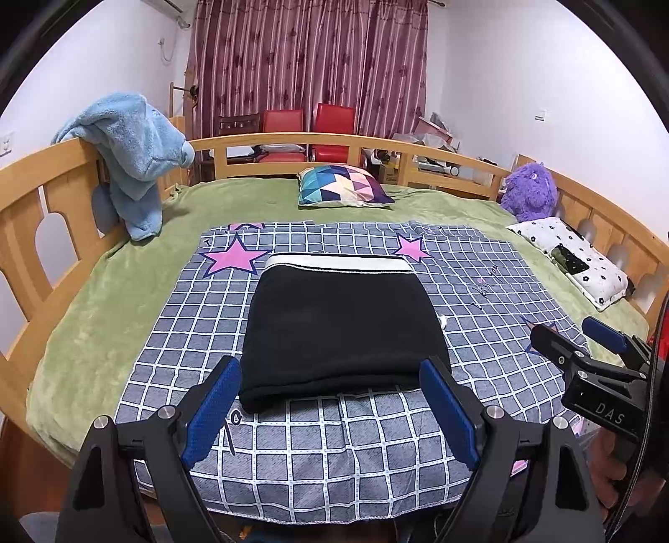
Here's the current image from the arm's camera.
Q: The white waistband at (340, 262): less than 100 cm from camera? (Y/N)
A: Y
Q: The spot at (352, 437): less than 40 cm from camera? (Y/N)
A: Y
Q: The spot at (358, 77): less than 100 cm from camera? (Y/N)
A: N
